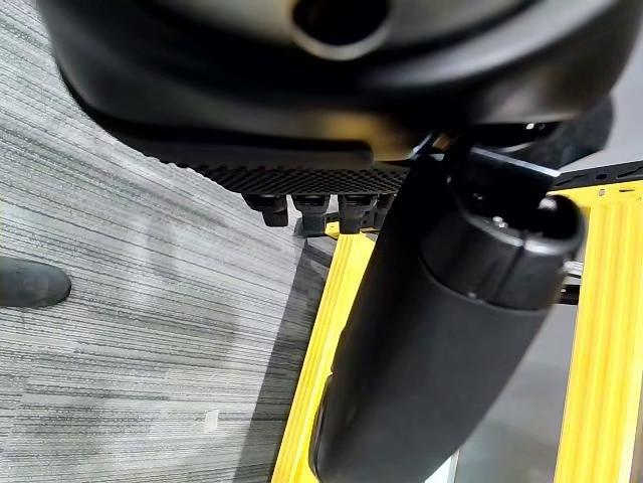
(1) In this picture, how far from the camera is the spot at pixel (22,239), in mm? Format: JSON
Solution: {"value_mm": 415}
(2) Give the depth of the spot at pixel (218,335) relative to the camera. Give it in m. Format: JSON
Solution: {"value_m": 0.60}
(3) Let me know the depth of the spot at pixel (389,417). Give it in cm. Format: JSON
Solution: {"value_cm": 7}
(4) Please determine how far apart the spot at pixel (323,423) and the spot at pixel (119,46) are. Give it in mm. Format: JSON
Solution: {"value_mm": 89}
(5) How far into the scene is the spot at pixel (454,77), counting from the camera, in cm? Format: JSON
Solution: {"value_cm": 4}
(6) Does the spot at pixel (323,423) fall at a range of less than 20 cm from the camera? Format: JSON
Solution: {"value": true}
